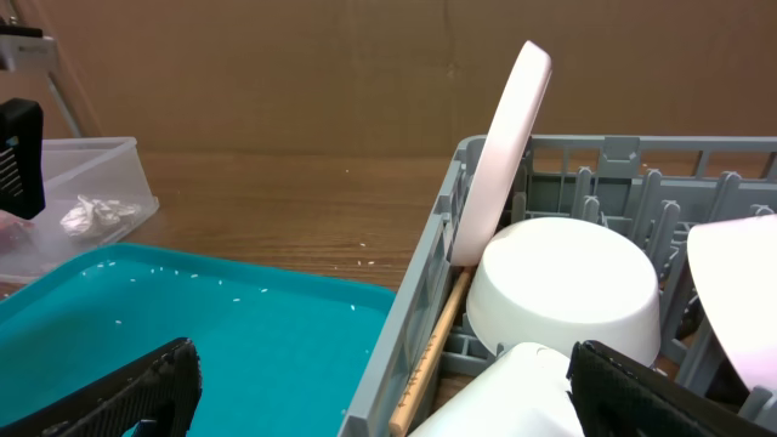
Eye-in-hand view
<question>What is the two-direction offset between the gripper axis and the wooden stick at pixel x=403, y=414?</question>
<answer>0.3 inches to the right; 3.4 inches down</answer>
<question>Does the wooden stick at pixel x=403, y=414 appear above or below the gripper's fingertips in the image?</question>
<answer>below</answer>
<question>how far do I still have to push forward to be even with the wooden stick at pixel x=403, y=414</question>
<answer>2.1 inches</answer>
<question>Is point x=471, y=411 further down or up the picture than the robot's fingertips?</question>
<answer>down</answer>
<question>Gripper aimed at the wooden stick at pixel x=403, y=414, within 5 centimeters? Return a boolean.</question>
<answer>false</answer>
